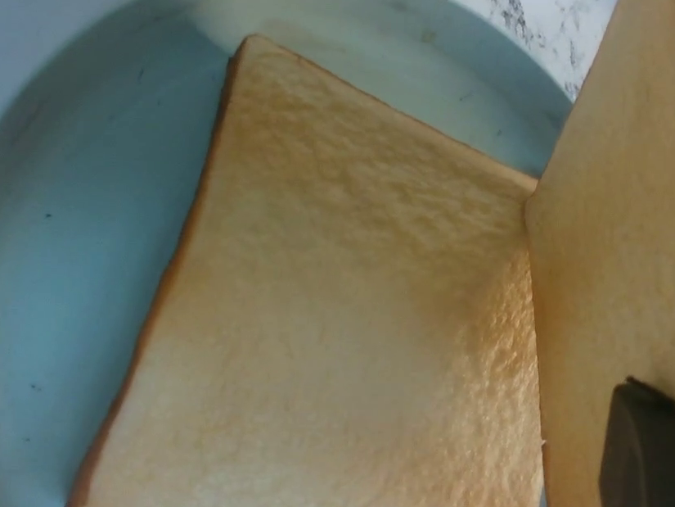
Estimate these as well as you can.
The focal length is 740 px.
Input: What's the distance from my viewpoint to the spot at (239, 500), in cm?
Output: 16.0 centimeters
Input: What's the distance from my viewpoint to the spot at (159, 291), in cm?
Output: 16.3 centimeters
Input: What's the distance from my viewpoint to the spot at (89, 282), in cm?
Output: 16.5 centimeters
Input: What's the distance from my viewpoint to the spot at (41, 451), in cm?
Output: 15.8 centimeters
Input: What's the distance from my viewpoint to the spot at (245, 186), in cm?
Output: 16.8 centimeters
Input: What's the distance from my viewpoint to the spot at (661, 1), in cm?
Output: 9.8 centimeters
